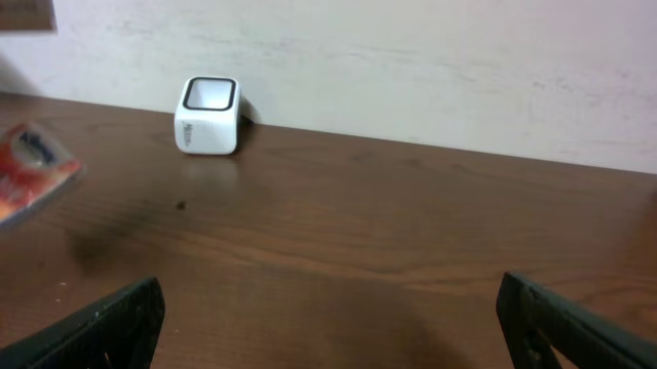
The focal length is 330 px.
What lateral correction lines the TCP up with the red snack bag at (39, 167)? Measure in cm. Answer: 19.7 centimeters to the left
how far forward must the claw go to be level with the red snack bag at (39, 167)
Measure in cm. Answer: 13.6 centimeters
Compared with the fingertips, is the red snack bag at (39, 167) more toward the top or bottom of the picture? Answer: top
